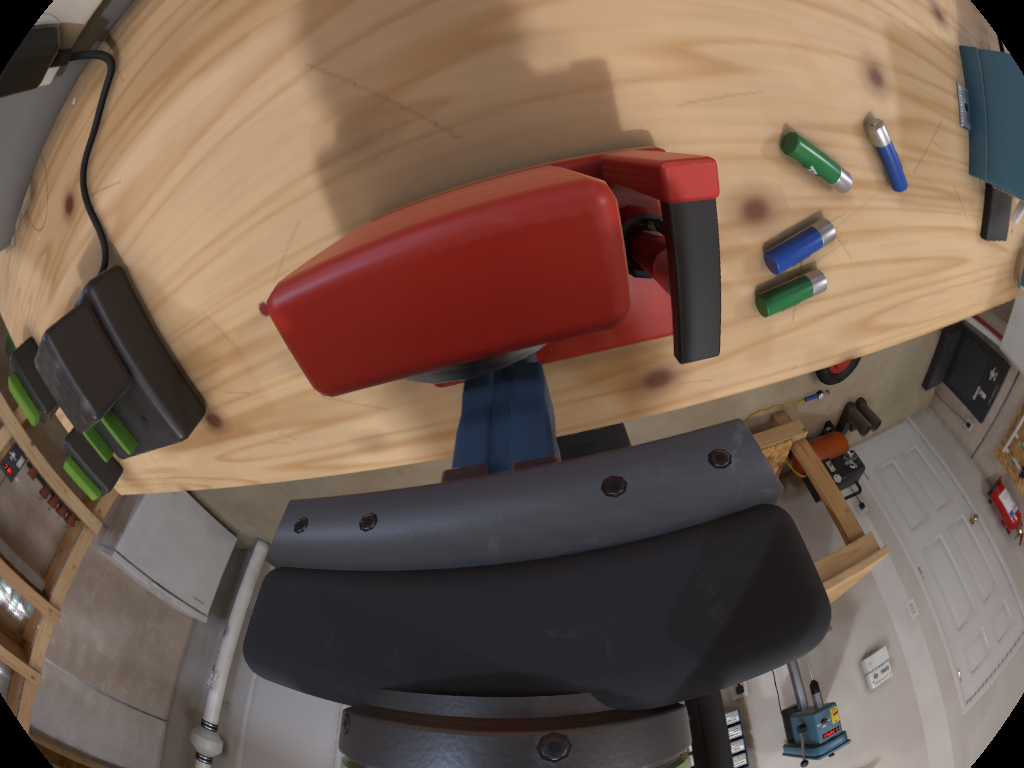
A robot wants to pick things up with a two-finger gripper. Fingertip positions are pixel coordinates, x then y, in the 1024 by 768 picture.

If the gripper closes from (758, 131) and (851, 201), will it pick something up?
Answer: Yes

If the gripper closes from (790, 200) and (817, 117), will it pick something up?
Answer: Yes

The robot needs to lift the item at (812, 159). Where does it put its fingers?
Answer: [[805, 192], [820, 135]]

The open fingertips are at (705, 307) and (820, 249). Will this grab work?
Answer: No

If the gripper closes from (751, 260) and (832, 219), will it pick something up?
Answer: Yes

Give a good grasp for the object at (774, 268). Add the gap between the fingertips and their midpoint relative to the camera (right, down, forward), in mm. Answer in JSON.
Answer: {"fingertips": [[736, 265], [843, 220]], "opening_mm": 87, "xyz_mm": [154, -78, 143]}

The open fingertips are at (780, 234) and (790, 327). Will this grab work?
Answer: No

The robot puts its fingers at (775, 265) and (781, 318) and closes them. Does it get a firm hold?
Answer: No

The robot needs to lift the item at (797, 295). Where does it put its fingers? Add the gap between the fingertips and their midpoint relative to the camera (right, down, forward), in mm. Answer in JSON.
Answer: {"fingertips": [[742, 317], [827, 264]], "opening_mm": 72, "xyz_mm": [159, -54, 160]}

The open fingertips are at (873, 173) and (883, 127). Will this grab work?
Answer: Yes

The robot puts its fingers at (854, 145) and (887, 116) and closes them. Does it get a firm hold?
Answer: Yes

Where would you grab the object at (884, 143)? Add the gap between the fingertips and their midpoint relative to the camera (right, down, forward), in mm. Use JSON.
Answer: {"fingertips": [[864, 167], [896, 143]], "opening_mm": 45, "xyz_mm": [222, -137, 100]}

